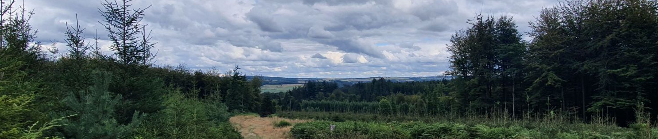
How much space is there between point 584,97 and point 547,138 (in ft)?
67.5

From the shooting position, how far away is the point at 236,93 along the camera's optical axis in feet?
176

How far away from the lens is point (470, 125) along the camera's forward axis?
1318 centimetres

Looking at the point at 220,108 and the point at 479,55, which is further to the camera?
the point at 479,55

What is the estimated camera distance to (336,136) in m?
15.3

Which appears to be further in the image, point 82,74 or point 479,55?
point 479,55

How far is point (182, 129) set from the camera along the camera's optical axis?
351 inches

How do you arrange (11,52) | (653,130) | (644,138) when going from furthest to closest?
(653,130) > (644,138) > (11,52)

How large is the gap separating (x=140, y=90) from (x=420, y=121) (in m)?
14.2

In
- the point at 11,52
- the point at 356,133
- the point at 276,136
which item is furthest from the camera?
the point at 276,136

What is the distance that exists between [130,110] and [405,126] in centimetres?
1097

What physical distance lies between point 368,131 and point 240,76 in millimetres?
43516

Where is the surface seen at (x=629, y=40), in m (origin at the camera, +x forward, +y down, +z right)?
(22.28, -1.82, 19.10)

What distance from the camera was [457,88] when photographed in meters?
32.1

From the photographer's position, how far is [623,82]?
2135 centimetres

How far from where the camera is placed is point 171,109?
36.7 feet

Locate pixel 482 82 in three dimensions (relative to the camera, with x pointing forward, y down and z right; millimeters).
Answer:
(30411, 1148, 13300)

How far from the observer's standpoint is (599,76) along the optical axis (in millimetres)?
22745

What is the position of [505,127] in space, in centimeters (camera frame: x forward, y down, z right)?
(1204, 198, 603)

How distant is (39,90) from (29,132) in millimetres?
4548

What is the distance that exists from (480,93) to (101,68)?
2958cm

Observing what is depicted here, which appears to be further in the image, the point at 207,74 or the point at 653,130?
the point at 207,74

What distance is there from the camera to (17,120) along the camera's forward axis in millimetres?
4263
